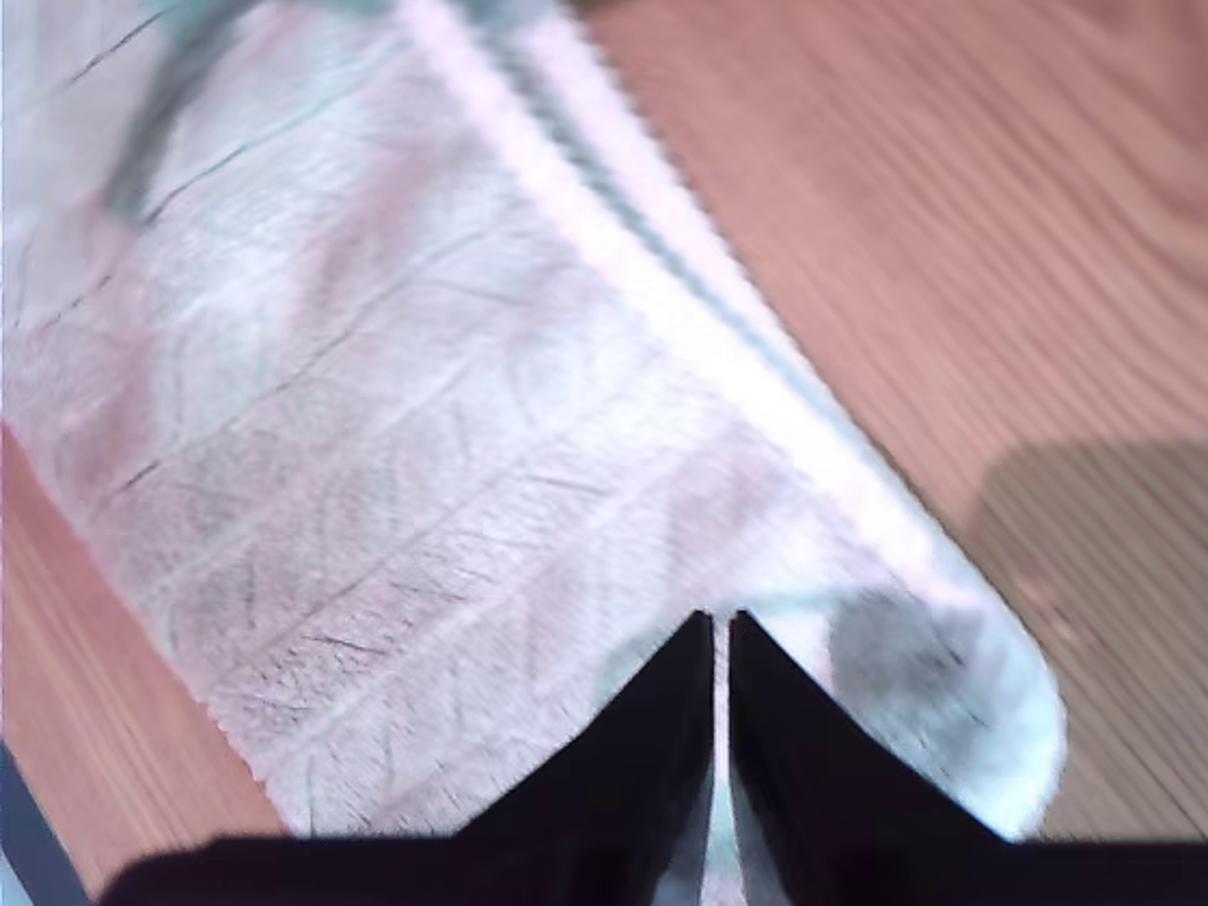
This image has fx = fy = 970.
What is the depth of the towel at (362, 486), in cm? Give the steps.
Physical size: about 14.9 cm
Endpoints: (151, 640), (715, 231)
Size in pixels = sqrt((715 - 151)^2 + (640 - 231)^2) = 697 px
Depth = focal length * physical size / size in pixels = 970 * 14.9 / 697 = 20.7 cm
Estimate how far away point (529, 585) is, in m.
0.201
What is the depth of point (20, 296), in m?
0.210
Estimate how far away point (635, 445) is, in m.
0.195
